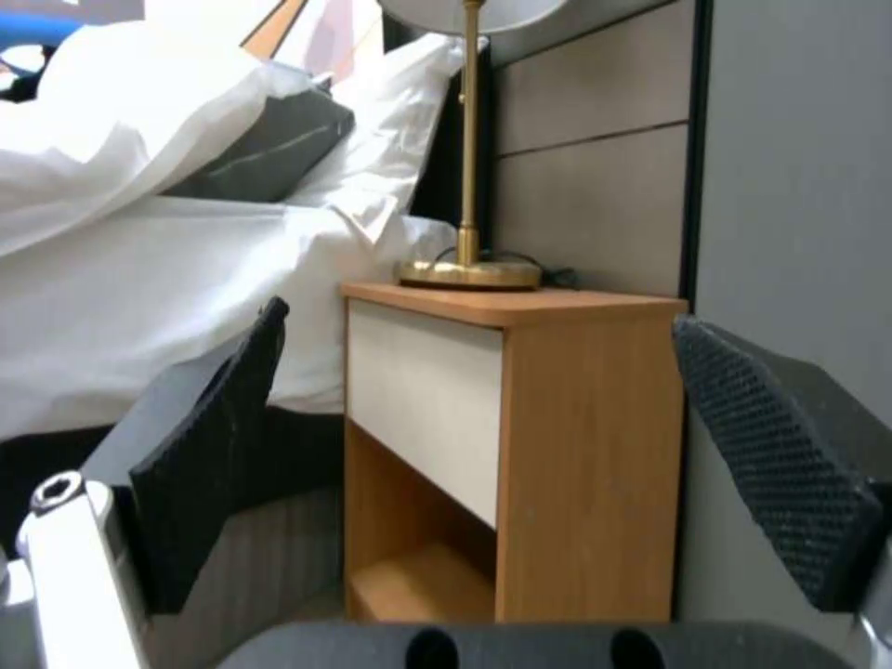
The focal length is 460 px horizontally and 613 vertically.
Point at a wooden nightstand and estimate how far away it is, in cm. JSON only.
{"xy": [516, 416], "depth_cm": 41.4}
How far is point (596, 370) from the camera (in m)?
0.475
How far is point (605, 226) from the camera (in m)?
0.711
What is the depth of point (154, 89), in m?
0.550
